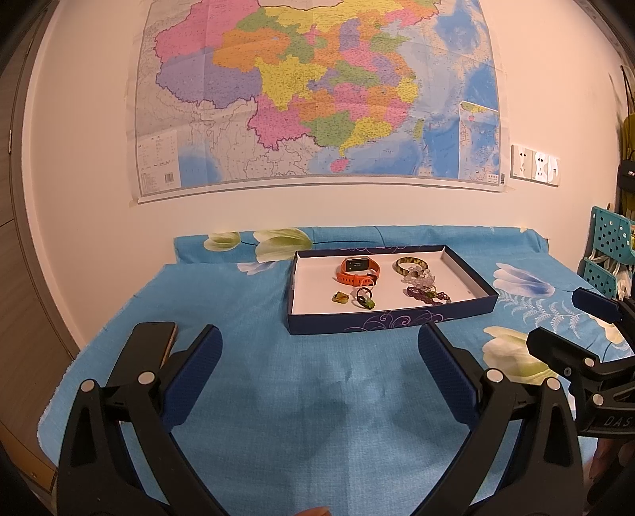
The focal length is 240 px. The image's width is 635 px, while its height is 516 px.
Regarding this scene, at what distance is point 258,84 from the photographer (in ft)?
1.30

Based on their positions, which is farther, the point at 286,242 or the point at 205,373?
the point at 286,242

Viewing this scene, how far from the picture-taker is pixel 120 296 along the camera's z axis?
0.59 m

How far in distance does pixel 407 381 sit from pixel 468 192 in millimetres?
471

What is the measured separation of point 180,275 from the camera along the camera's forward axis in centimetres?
42.0

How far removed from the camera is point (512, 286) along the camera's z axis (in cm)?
33.8

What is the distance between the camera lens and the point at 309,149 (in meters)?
0.46

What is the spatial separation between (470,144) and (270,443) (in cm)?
63.5

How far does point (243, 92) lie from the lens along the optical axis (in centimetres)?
40.3

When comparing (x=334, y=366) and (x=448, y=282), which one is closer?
(x=334, y=366)

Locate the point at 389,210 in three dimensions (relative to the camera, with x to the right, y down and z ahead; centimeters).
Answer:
(15.2, -9.9, 50.5)

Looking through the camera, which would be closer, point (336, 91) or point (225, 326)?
point (225, 326)

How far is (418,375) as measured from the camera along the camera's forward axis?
0.22 metres

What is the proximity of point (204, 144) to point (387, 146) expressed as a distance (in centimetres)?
38.7

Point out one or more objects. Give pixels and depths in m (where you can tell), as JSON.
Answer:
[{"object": "green-yellow bangle", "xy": [410, 265]}, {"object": "shallow navy tray", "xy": [397, 319], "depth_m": 0.280}, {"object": "teal perforated basket", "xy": [609, 250]}, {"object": "orange watch", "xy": [359, 270]}, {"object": "small yellow-green stone", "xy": [340, 297], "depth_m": 0.341}, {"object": "dark phone", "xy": [164, 337], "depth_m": 0.258}]

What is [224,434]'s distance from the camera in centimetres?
15.8

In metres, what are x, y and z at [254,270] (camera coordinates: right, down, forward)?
(-0.120, 0.026, 0.440)

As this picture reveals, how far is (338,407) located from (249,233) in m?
0.40
